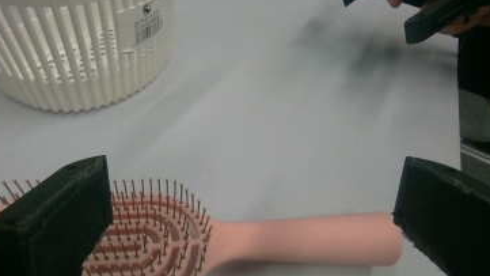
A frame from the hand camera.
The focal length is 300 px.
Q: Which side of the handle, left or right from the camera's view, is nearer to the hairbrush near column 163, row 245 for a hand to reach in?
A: left
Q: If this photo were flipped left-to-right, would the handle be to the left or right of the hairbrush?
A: left
